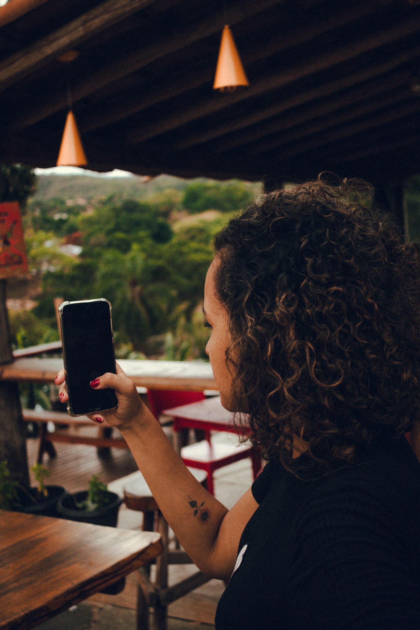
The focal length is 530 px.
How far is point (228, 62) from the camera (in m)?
2.56
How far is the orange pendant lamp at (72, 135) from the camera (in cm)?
308.6
